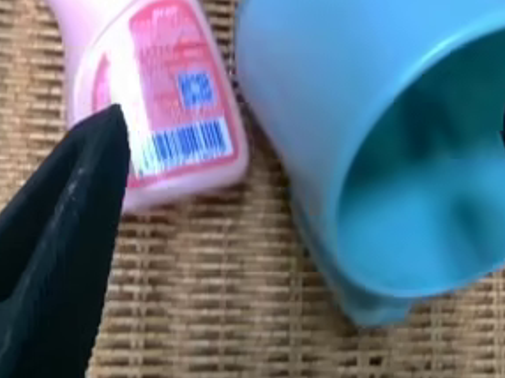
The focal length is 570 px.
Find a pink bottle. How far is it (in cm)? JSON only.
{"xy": [145, 66], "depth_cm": 17.5}
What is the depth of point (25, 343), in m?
0.071
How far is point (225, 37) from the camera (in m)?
0.217
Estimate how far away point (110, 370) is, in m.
0.191
